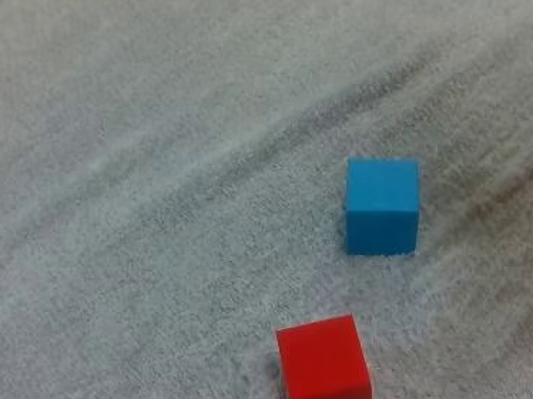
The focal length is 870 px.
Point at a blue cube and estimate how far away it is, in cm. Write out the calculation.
Pixel: (382, 204)
Endpoints: (382, 158), (382, 254)
Size in the image = 254 - 158 = 96 px
Real size: about 5.1 cm
Distance = focal length * real size / size in the image = 870 * 5.1 / 96 = 46.2 cm
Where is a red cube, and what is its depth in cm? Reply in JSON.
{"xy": [325, 372], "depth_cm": 39.1}
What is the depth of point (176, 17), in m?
0.590
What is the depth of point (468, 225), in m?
0.482
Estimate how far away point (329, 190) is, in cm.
50.0
